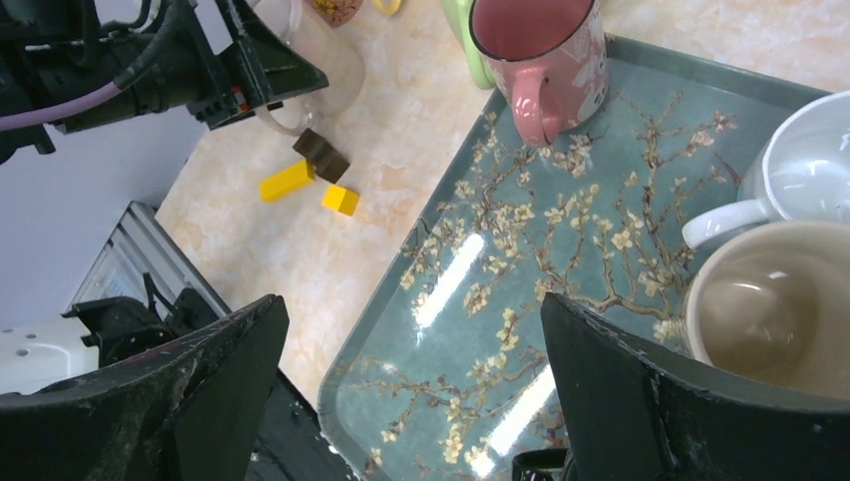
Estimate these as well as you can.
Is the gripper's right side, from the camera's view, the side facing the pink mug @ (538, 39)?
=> Yes.
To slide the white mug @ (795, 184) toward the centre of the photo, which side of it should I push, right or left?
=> Right.
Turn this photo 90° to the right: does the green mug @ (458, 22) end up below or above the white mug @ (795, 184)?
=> Above.
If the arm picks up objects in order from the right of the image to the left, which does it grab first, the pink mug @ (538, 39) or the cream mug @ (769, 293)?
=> The cream mug.
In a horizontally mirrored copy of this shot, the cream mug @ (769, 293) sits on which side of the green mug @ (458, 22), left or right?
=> Left.
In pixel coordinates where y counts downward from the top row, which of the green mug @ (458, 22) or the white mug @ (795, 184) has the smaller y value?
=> The green mug.
